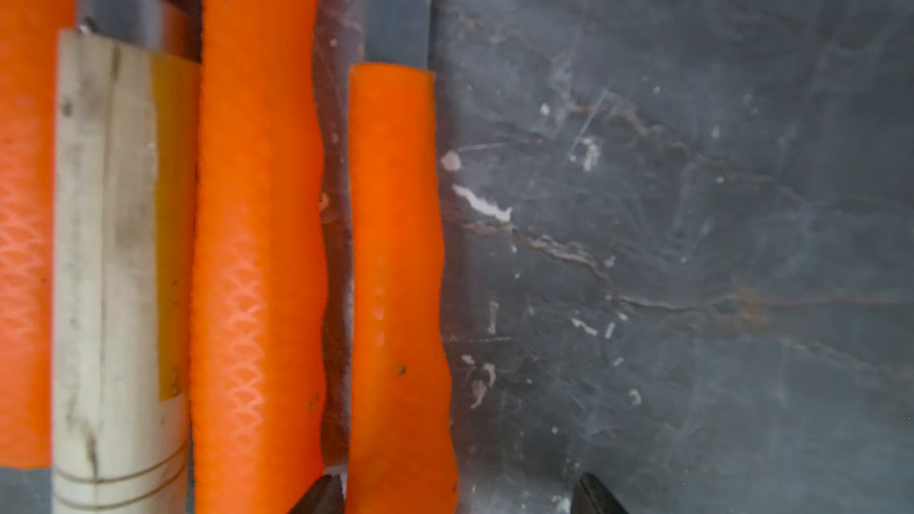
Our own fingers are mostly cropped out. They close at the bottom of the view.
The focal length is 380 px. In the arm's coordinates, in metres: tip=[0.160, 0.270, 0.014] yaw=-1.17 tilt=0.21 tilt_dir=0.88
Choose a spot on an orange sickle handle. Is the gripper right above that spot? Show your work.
Orange sickle handle: pixel (259, 270)
Going straight down, the gripper lands at: (465, 470)
Error right in the image ≈ -0.038 m
Error up in the image ≈ 0.055 m
Image right, in the arm's axes = (cos(yaw), sin(yaw)) = (cos(-1.17), sin(-1.17)) = (0.390, -0.921)
Image up, in the arm's axes = (-sin(yaw), cos(yaw)) = (0.921, 0.390)
Move = error right · image right + error up · image up = -0.038 · (0.390, -0.921) + 0.055 · (0.921, 0.390) = (0.036, 0.056) m
New position = tip + move = (0.160, 0.270) + (0.036, 0.056) = (0.196, 0.326) m
Distance to move = √(0.036² + 0.056²) = 0.067 m
Lined up (within 0.02 m)? 0.067 ≥ 0.02, so no
